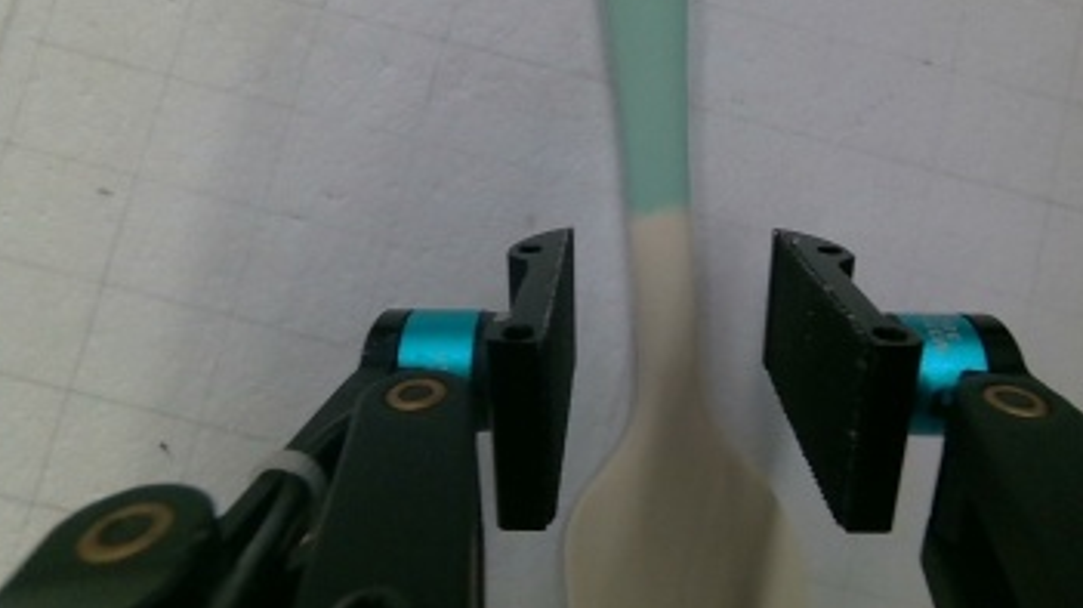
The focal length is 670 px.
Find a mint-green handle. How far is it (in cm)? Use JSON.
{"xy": [643, 81], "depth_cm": 12.8}
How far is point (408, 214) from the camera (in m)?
0.124
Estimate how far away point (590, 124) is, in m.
0.127
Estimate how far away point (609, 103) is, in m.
0.127
